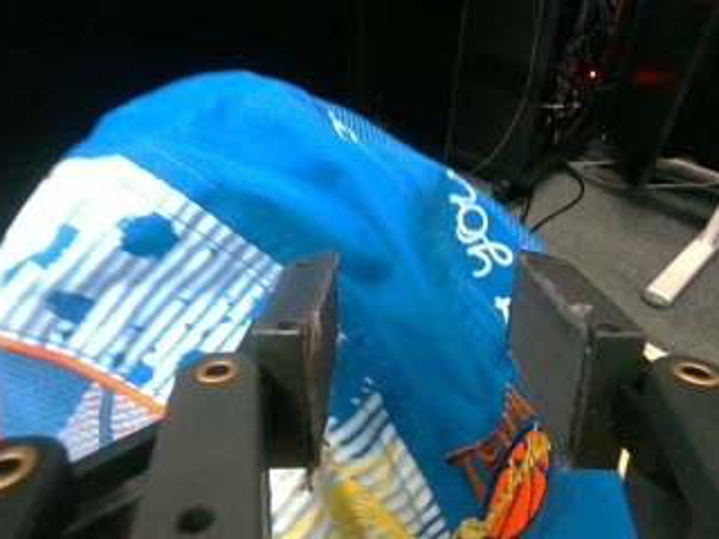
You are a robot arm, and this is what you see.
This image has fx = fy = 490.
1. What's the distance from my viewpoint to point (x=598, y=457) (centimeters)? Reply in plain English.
Looks like 8 centimetres.
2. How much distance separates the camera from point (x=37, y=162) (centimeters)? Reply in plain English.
Estimated at 114 centimetres.
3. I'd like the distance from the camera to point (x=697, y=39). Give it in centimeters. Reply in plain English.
Maybe 119 centimetres.
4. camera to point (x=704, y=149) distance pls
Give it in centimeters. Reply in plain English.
I'd estimate 172 centimetres.
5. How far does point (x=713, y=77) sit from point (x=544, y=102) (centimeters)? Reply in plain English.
Best guess: 59 centimetres.
